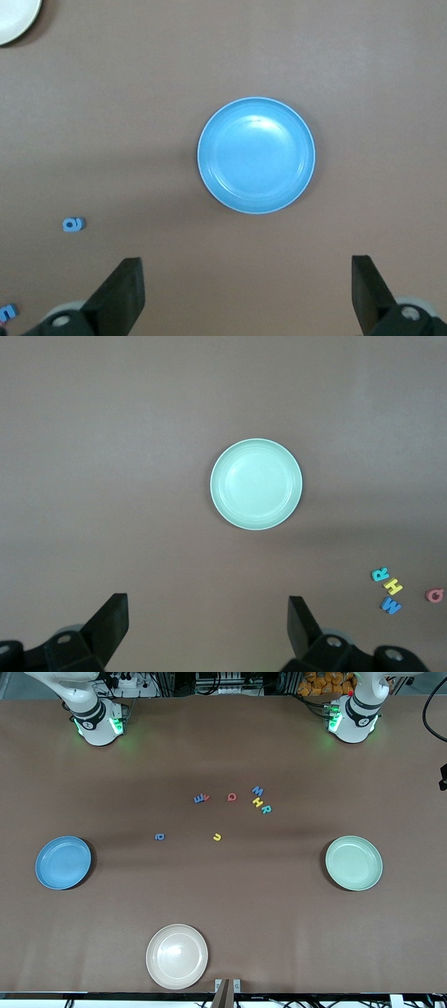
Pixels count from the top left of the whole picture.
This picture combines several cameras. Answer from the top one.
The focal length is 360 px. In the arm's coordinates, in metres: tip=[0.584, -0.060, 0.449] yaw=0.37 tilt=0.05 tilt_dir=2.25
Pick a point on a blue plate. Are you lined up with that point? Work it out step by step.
Blue plate: at (256, 156)
Where the gripper would land: (266, 148)
Gap right in the picture ≈ -0.018 m
Gap up in the picture ≈ -0.013 m
Picture right, in the arm's axes = (cos(yaw), sin(yaw)) = (cos(0.37), sin(0.37)) = (0.932, 0.362)
Picture up, in the arm's axes = (-sin(yaw), cos(yaw)) = (-0.362, 0.932)
Move = gap right · picture right + gap up · picture up = -0.018 · (0.932, 0.362) + (-0.013) · (-0.362, 0.932) = (-0.012, -0.019) m
New position = tip + move = (0.584, -0.060) + (-0.012, -0.019) = (0.572, -0.079) m
Distance to move = √((-0.012)² + (-0.019)²) = 0.022 m
Lined up (within 0.02 m)? 0.022 ≥ 0.02, so no
